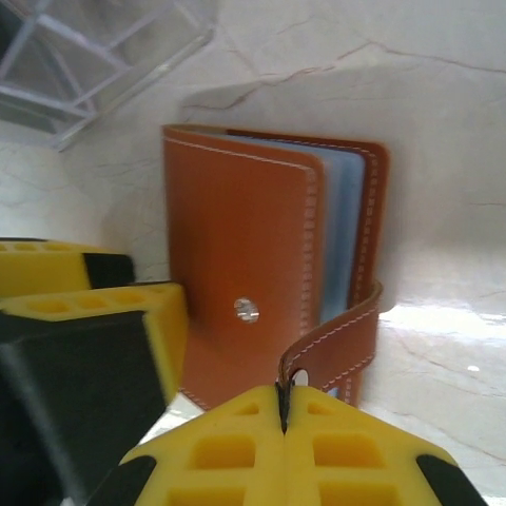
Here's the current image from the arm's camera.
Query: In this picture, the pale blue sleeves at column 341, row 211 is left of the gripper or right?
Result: right
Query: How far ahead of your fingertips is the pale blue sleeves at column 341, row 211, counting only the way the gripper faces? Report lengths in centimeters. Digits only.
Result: 4.4
